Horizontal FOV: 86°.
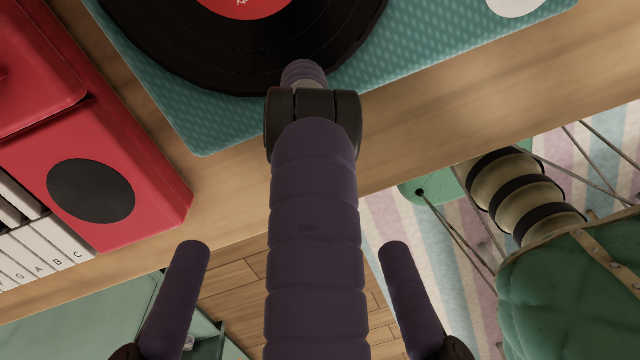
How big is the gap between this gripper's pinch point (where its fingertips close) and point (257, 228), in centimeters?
29.8

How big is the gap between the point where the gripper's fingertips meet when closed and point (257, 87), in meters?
0.132

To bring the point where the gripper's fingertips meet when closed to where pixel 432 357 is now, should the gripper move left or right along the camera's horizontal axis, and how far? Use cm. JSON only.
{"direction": "right", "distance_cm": 4.5}

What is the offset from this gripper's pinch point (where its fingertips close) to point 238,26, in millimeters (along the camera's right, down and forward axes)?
(-42, -107, 80)

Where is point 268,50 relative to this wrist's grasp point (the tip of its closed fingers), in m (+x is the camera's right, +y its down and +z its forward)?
(-0.025, -0.096, 0.089)

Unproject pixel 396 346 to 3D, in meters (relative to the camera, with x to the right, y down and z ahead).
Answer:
(0.450, 0.979, 2.012)

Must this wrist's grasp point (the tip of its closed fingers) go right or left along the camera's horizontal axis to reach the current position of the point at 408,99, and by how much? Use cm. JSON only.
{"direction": "right", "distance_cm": 9.5}

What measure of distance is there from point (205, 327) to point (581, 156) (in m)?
1.786

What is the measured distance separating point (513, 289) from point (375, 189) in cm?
26.1

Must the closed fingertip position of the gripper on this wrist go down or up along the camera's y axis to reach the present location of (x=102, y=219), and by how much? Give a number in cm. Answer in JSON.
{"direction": "down", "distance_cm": 2.5}

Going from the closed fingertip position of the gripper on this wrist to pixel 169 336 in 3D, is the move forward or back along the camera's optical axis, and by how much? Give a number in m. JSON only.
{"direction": "back", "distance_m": 0.023}

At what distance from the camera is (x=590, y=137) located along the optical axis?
50.47 inches

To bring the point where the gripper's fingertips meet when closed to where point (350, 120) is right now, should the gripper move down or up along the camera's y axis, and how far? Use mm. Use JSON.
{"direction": "up", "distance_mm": 22}

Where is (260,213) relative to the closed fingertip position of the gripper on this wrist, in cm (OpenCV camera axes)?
(-6.2, 2.7, 27.4)

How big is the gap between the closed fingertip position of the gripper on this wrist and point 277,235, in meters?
0.084

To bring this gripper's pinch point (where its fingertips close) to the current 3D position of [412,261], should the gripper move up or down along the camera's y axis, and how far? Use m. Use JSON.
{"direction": "down", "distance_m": 0.021}

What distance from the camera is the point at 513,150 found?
770 millimetres

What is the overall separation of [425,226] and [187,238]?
1.236 m

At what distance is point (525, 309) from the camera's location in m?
0.450

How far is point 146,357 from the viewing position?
0.102m
